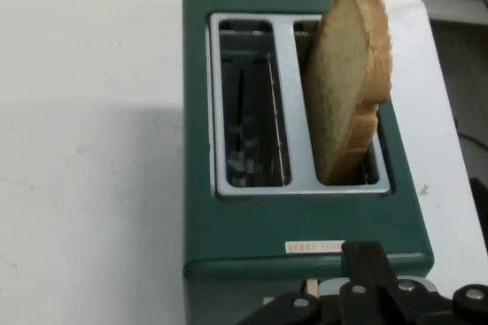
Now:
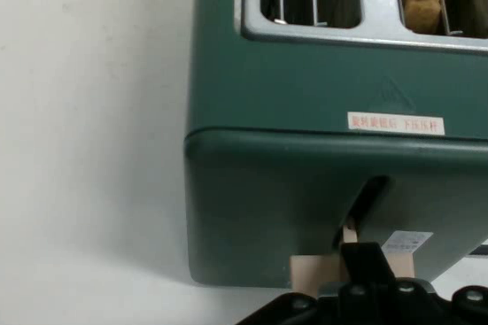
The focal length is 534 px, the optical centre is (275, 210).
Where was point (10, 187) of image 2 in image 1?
[45, 298]
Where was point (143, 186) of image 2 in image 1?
[148, 288]
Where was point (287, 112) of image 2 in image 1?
[247, 245]
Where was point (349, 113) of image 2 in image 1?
[286, 242]
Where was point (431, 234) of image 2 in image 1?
hidden
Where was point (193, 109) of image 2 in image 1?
[187, 248]
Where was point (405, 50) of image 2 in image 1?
[320, 197]
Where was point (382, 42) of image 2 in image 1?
[304, 193]
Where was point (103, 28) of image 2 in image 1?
[110, 165]
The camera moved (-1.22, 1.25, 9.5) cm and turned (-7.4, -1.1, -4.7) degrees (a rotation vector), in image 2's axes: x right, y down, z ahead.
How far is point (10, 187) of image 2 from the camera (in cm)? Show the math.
Same point in image 1: (45, 298)
Lens distortion: small
Corrected for the turn = (45, 298) rotated by (7.4, 1.1, 4.7) degrees = (56, 210)
Parallax in x = 56 - 10 = 46 px
Pixels from centre = 56 - 275 = -219 px
Depth = (focal length × move right - pixels from centre × move ahead) / parallax = (534 × (-1.22) - (-219) × 9.5) / 46 = (-651.48 - (-2080.5)) / 46 = 1429.02 / 46 = 31.1 cm
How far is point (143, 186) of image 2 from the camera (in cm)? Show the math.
Same point in image 1: (148, 288)
Lens distortion: small
Corrected for the turn = (148, 288) rotated by (7.4, 1.1, 4.7) degrees = (157, 208)
Parallax in y = 208 - 186 = 22 px
Pixels from centre = 208 - 210 = -2 px
Depth = (focal length × move down - pixels from centre × move ahead) / parallax = (534 × 1.25 - (-2) × 9.5) / 22 = (667.5 - (-19)) / 22 = 686.5 / 22 = 31.2 cm
